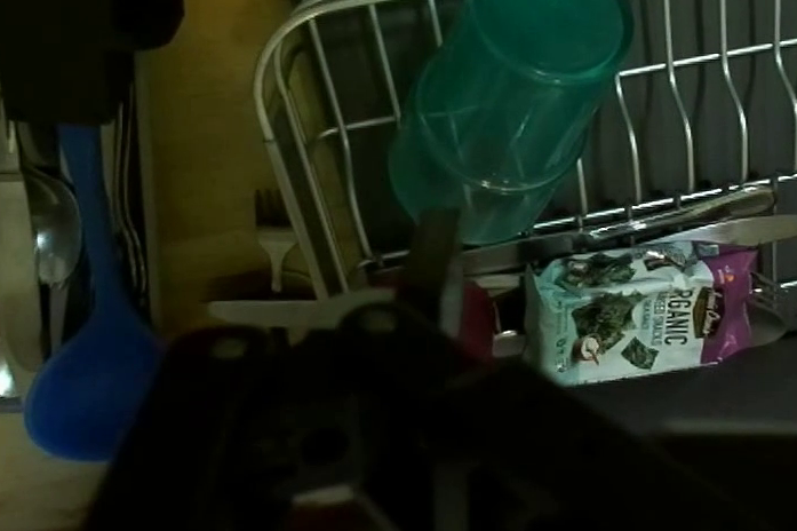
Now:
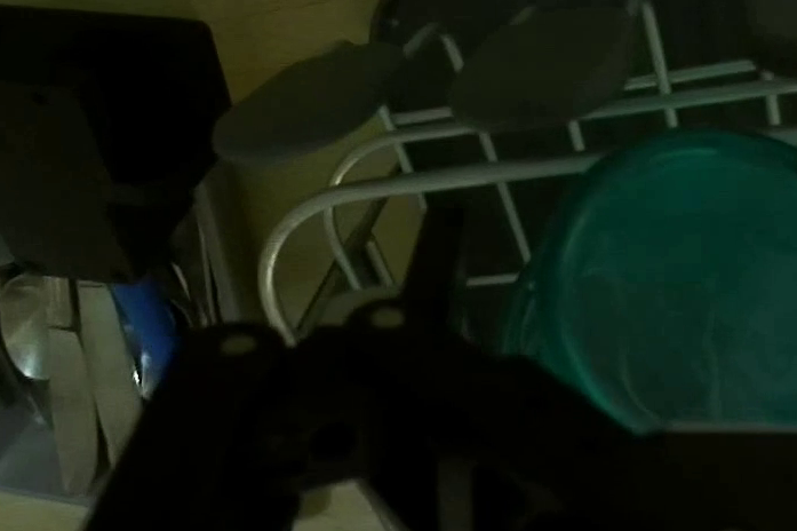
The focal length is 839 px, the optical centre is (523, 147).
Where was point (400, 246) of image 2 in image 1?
[297, 106]
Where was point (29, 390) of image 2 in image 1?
out of view
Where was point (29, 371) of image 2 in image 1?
out of view
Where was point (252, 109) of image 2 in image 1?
out of view
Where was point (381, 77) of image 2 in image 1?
out of view
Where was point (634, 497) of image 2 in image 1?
on the gripper
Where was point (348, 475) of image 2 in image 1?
on the gripper
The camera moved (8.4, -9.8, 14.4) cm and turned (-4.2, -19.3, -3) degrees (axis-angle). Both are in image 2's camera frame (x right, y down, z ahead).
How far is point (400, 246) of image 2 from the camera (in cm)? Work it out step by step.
Same point in image 1: (297, 106)
Lens distortion: small
Without the rotation = (297, 106) rotated by (4.2, 19.3, 3) degrees = (588, 42)
Parallax in y = 42 - 246 = -204 px
Pixels from centre = 42 - 147 = -105 px
Depth = (focal length × move down - pixels from centre × move ahead) / parallax = (839 × (-9.8) - (-105) × 14.4) / (-204) = (-8222.2 - (-1512)) / (-204) = -6710.2 / (-204) = 32.9 cm
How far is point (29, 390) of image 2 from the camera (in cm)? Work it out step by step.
Same point in image 1: out of view, so can't triangulate
Estimated depth ≈ 47.7 cm
